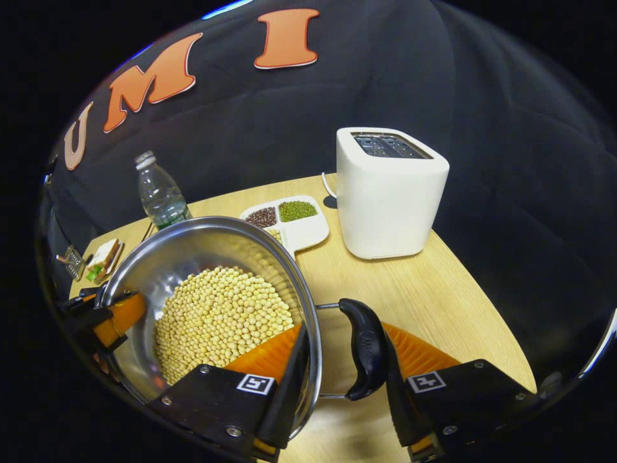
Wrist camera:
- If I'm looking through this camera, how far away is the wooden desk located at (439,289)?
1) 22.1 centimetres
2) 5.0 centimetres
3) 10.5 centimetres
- 1
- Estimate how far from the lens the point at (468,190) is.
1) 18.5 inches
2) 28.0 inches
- 1
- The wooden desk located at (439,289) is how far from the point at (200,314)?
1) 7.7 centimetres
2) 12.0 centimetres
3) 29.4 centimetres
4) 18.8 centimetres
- 3
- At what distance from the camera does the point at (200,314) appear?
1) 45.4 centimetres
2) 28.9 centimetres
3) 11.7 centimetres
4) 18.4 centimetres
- 4
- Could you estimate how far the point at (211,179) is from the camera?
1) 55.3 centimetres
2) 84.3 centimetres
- 1
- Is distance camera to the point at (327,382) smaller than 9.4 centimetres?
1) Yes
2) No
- 2
